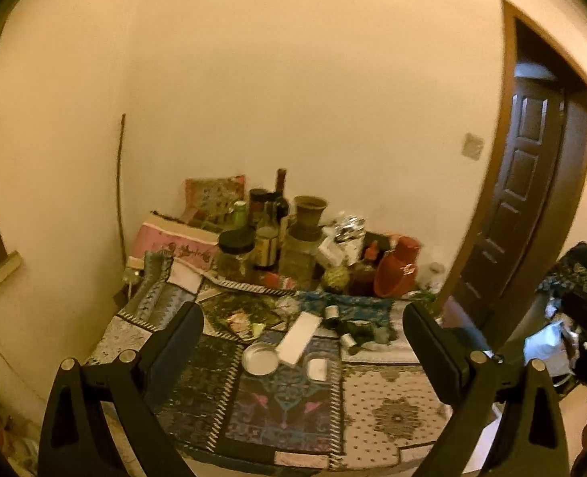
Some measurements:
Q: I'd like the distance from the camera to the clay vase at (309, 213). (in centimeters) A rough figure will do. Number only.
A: 58
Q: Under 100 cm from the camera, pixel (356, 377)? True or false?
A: true
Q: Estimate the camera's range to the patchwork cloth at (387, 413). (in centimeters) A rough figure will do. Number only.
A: 34
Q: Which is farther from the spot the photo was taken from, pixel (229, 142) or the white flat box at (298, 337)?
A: pixel (229, 142)
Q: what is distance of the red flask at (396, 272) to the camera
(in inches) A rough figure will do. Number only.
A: 22
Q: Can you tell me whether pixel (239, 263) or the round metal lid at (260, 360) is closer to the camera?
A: round metal lid at (260, 360)
